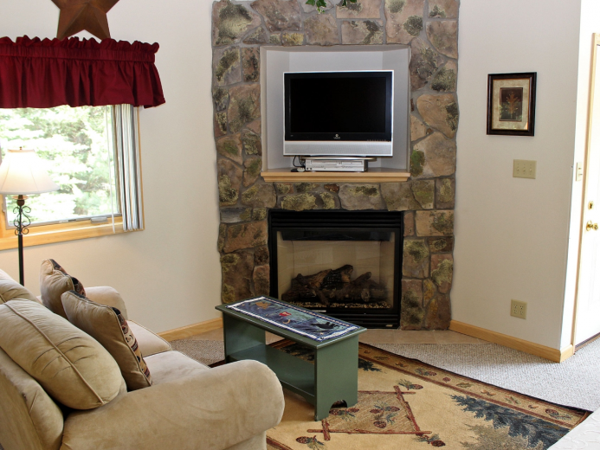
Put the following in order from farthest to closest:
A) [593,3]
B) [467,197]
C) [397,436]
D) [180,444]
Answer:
[467,197] → [593,3] → [397,436] → [180,444]

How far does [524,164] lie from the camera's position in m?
3.61

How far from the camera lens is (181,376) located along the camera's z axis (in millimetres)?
2472

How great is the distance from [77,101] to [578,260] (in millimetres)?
3197

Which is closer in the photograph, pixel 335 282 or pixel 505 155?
pixel 505 155

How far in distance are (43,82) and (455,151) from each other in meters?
2.63

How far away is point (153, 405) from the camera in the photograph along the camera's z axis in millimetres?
1970

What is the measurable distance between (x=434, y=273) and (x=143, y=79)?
2.38 meters

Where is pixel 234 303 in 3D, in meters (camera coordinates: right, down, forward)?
(-0.39, 0.47, 3.45)

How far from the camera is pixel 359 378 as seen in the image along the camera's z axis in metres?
3.38

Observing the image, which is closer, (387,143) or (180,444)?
(180,444)

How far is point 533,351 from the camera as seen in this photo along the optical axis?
146 inches

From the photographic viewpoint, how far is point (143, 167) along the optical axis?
3.79 m

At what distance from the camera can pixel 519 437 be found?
2.73 metres

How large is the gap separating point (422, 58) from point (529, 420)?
7.78 feet

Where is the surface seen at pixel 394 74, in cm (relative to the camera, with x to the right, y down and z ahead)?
(69, -110, 419)

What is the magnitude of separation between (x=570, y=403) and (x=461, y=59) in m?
2.26

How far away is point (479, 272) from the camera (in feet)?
13.1

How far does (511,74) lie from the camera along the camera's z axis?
3592 mm

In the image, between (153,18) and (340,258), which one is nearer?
(153,18)

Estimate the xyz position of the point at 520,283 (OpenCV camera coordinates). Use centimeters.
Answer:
(145, 38, 374)

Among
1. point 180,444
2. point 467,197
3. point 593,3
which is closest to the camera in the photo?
point 180,444

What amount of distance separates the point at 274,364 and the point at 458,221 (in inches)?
66.9
